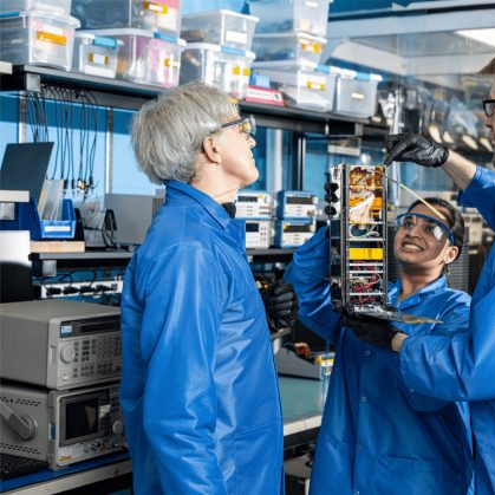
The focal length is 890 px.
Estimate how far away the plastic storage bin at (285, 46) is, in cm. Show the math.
Edge pixels: (252, 46), (323, 49)
Physical span: about 35.4 cm
Span in pixels = sqrt((323 - 252)^2 + (49 - 46)^2) = 71 px
Depth = focal length * physical span / span in pixels = 890 * 35.4 / 71 = 443.7 cm
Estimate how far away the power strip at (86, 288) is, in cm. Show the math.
Edge pixels: (39, 292), (122, 286)
Physical span: about 35.0 cm
Span in pixels = sqrt((122 - 39)^2 + (292 - 286)^2) = 83 px
Depth = focal length * physical span / span in pixels = 890 * 35.0 / 83 = 375.3 cm
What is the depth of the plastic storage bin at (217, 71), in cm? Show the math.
Edge pixels: (181, 62), (250, 76)
Physical span: about 31.0 cm
Span in pixels = sqrt((250 - 181)^2 + (76 - 62)^2) = 70 px
Depth = focal length * physical span / span in pixels = 890 * 31.0 / 70 = 394.1 cm
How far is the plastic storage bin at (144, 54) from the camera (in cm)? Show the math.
Edge pixels: (92, 32), (184, 48)
Physical span: about 37.5 cm
Span in pixels = sqrt((184 - 92)^2 + (48 - 32)^2) = 93 px
Depth = focal length * physical span / span in pixels = 890 * 37.5 / 93 = 358.9 cm
